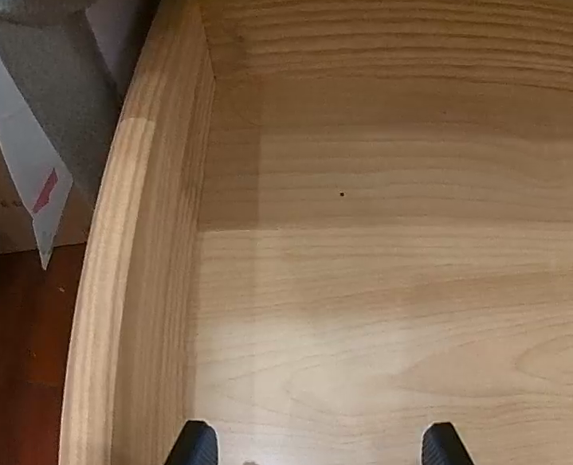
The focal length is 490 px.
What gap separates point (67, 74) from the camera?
0.498 feet

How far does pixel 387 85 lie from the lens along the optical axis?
26.1cm

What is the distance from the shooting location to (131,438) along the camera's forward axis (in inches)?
4.72

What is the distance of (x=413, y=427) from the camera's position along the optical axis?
168 millimetres

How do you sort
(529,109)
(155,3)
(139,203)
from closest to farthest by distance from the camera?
(139,203) < (155,3) < (529,109)

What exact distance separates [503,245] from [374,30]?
126mm

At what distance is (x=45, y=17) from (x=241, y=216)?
12.4cm

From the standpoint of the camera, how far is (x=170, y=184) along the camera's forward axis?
0.177 m

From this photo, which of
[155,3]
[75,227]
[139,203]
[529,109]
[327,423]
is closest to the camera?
[139,203]

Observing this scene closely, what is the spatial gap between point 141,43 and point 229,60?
6.4 centimetres

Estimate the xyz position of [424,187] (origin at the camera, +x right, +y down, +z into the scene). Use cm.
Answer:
(6.4, -2.2, 22.4)

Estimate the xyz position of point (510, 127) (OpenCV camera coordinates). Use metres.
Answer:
(0.120, -0.060, 0.243)

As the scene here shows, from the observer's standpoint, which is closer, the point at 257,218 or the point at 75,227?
the point at 257,218

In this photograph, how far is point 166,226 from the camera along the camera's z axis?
0.171 meters

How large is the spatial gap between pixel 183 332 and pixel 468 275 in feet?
0.395

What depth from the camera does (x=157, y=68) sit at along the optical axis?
0.580 feet

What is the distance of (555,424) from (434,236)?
0.317ft

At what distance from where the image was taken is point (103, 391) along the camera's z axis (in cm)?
11.2

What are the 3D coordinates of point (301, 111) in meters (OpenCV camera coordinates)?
(0.007, -0.064, 0.253)

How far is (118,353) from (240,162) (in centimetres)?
13.6

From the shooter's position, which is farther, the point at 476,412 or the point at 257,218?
the point at 257,218

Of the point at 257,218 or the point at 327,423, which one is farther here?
the point at 257,218

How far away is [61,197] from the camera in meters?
0.264
